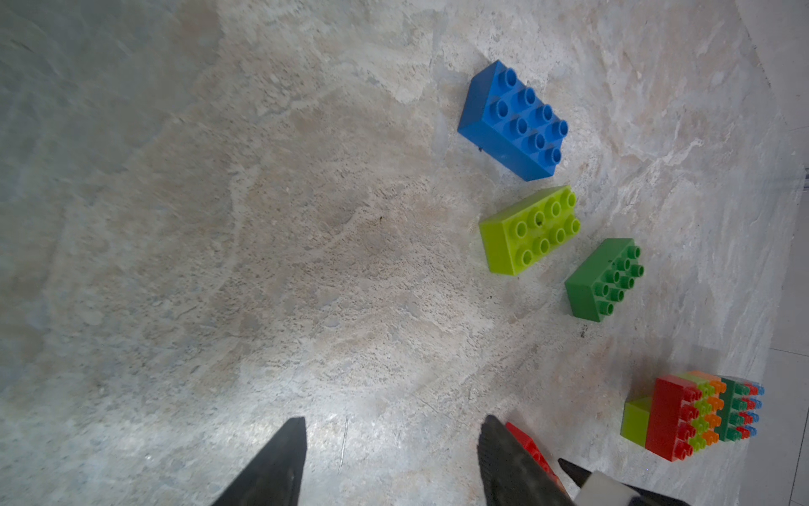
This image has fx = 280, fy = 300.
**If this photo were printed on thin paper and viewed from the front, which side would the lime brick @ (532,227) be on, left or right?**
right

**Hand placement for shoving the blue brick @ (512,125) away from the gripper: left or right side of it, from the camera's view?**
left

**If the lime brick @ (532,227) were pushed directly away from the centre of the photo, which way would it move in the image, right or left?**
right

